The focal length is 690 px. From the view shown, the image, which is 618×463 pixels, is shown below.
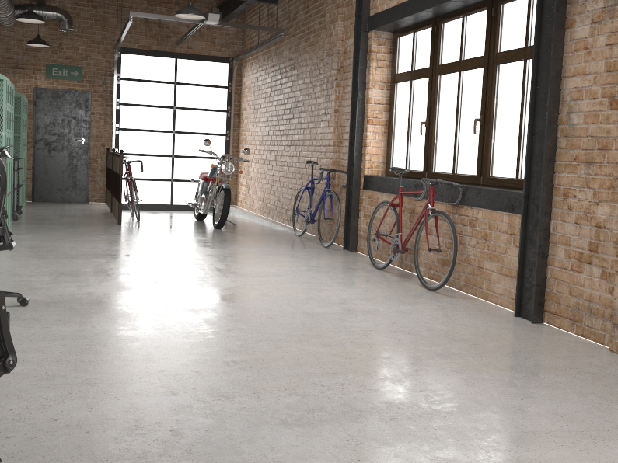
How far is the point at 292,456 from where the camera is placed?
8.52ft

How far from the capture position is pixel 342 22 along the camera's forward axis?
28.2 feet

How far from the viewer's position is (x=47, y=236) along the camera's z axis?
8.20 meters

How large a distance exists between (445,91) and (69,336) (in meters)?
4.34

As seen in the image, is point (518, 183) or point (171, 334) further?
point (518, 183)

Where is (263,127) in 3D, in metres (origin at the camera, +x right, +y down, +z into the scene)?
(-0.79, -1.83, 12.06)

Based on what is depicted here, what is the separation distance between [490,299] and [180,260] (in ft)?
10.1

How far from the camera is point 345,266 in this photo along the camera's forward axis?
7020 mm

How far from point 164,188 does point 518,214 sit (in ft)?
31.2

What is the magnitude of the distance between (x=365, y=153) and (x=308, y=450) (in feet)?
18.2

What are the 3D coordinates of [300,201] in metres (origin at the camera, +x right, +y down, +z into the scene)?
(-0.12, -0.44, 10.11)

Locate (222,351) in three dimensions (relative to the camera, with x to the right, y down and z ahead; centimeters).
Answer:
(-48, 67, 389)

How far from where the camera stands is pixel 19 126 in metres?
11.1

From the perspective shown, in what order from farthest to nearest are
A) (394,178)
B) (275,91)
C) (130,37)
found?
1. (130,37)
2. (275,91)
3. (394,178)

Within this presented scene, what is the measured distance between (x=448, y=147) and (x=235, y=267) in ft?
7.81

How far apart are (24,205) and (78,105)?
7.57ft

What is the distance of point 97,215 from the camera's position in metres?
10.9

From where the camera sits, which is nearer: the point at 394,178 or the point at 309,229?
the point at 394,178

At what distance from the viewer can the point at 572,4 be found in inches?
183

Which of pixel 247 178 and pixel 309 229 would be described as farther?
pixel 247 178

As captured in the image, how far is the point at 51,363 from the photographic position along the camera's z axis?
354 cm

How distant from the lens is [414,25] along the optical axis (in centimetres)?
731

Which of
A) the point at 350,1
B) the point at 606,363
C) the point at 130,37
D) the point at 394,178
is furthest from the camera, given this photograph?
the point at 130,37
